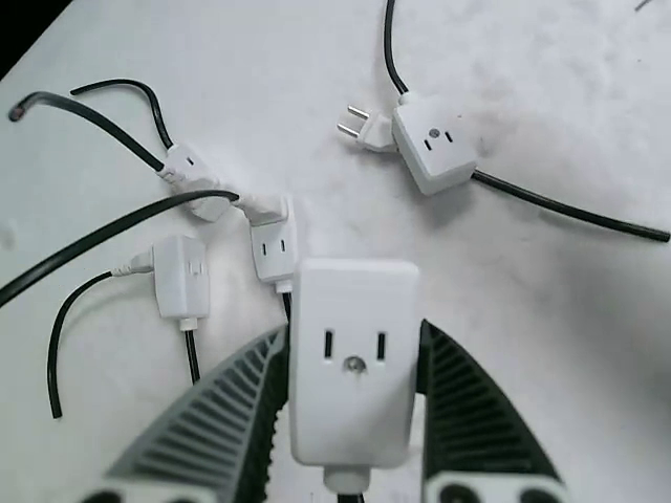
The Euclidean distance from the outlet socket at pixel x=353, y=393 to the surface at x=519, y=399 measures 155mm.
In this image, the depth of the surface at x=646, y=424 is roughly 217mm.
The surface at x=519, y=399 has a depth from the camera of 231mm.
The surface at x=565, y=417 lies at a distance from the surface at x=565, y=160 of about 124mm.
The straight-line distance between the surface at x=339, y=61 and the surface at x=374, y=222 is 95mm.
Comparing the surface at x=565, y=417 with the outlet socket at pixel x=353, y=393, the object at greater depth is the surface at x=565, y=417.
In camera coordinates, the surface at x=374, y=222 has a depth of 259mm.
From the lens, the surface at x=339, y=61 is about 272mm away.
